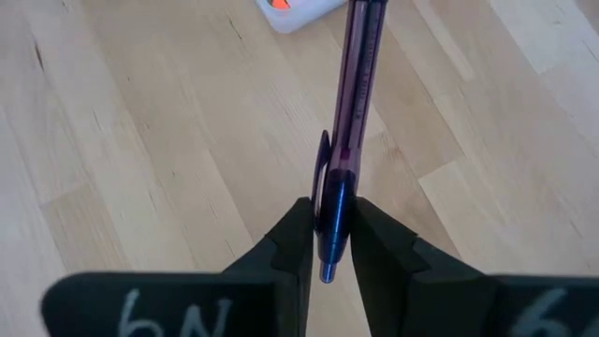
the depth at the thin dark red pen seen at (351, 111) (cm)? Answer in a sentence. From the lens, the thin dark red pen seen at (351, 111) is about 9.3 centimetres away.
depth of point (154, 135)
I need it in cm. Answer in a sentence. The distance from the camera to point (154, 135) is 25.5 centimetres.
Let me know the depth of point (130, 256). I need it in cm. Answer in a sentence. In this image, the depth of point (130, 256) is roughly 23.7 centimetres.
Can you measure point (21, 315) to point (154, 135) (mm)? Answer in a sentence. The Euclidean distance from point (21, 315) to point (154, 135) measures 168 millimetres.
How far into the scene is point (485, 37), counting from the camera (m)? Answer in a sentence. The camera sees point (485, 37) at a depth of 0.270 metres.
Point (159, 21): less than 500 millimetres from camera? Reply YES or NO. YES
